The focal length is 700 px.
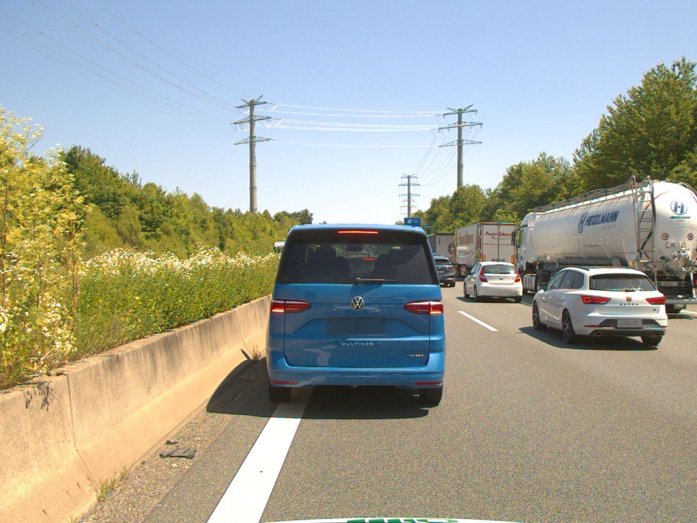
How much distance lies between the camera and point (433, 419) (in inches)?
272

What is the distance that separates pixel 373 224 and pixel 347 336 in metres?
1.27

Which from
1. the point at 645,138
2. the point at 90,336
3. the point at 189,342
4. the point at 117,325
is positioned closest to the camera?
the point at 90,336

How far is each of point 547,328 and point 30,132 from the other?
12.7 metres

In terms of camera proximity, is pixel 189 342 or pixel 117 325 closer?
pixel 117 325

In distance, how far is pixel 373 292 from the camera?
6.93 meters

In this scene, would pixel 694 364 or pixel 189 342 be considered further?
pixel 694 364

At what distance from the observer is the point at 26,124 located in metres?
4.97

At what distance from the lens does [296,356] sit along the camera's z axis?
695 cm

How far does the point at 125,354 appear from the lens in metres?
5.59

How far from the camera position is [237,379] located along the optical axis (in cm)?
899

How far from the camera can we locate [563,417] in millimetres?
6953

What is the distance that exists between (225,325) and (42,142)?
14.5ft

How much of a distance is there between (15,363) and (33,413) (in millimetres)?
281

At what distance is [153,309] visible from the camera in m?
7.07

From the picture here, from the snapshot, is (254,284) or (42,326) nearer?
(42,326)

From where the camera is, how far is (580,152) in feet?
238

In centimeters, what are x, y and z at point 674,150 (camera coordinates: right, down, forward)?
(2540, -828, 5417)

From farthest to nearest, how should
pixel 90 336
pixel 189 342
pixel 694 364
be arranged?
pixel 694 364
pixel 189 342
pixel 90 336

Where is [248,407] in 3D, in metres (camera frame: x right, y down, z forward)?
(-1.05, 1.46, 7.44)

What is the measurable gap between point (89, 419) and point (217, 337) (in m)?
4.02

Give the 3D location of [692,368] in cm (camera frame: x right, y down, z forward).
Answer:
(501, 149, 1013)

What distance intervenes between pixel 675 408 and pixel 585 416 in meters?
1.13
